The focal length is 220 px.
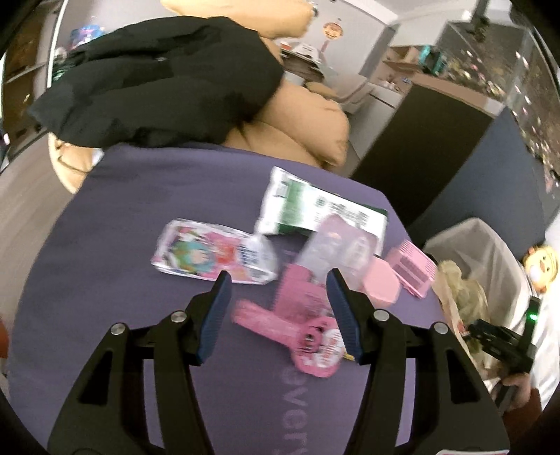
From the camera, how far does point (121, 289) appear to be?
140 mm

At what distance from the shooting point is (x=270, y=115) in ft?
1.736

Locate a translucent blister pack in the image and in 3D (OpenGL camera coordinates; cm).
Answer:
(335, 248), at (5.9, -2.5, -21.2)

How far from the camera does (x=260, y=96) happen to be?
0.444 meters

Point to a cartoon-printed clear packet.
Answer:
(213, 253)

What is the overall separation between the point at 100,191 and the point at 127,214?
61mm

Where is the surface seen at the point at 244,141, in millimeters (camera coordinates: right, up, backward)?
(-76, 187, -462)

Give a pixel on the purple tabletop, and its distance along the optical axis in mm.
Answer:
[122,280], 146 mm

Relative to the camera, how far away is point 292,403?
0.124 metres

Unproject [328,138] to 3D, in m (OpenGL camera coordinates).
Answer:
(0.116, 0.195, -0.457)

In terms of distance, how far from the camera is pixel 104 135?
222 millimetres

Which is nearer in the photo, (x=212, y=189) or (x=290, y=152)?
(x=212, y=189)

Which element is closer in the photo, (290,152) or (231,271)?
(231,271)

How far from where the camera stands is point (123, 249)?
164 millimetres

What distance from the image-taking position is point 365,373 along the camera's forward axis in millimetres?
156

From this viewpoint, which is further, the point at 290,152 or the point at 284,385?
the point at 290,152

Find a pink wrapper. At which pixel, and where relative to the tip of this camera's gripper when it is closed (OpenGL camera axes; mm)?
(290, 331), offset (10, -48, -21)

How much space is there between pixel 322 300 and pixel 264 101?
0.484 metres

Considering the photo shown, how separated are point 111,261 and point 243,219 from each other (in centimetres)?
15.3

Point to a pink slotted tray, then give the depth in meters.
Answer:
[413, 267], 0.246 meters

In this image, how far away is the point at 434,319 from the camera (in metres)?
0.230

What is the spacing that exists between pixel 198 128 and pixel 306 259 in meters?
0.252

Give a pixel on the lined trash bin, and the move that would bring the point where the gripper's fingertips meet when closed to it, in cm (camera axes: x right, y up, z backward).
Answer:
(455, 280), offset (35.2, -7.7, -17.6)
